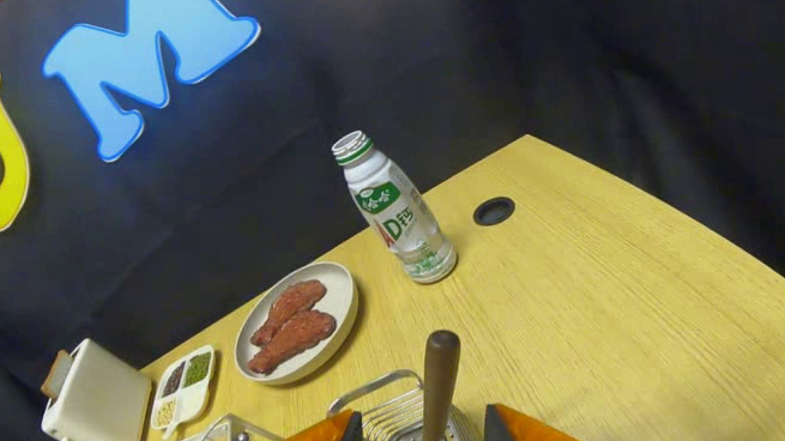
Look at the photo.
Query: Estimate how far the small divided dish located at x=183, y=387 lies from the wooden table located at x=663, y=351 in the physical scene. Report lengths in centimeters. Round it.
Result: about 62 centimeters
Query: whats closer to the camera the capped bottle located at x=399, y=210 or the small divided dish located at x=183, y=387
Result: the capped bottle
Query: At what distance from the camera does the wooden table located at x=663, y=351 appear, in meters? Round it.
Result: about 0.25 meters
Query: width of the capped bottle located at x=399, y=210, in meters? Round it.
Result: about 0.06 meters
